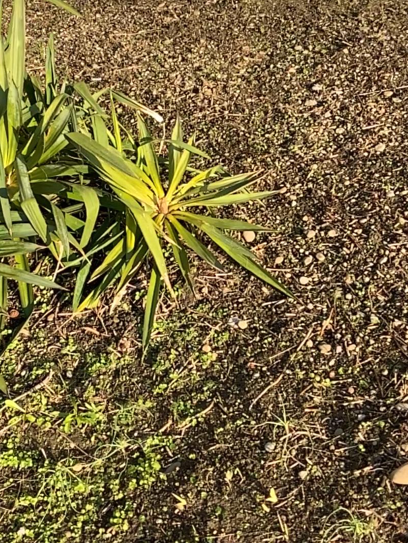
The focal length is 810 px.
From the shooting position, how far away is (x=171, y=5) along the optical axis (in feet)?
13.8

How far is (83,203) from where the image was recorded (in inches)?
86.8

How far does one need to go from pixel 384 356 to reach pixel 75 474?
29.4 inches

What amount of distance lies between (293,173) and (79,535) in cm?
145

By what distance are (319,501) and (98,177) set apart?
1104mm

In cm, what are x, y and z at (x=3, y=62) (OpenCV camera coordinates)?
(-57, -59, 223)

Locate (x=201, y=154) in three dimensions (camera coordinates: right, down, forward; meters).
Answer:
(-0.01, -0.40, 2.72)

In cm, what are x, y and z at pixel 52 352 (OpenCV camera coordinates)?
(-38, 20, 201)

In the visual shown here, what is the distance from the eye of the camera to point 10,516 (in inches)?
65.0

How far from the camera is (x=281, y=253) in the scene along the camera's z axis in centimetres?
227

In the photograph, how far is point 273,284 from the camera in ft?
7.08

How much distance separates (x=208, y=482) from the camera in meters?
1.66

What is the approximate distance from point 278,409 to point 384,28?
8.14ft

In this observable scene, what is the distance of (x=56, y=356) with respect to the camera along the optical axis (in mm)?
2007

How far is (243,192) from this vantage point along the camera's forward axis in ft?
7.72

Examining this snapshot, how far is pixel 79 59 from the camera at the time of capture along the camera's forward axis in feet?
11.8
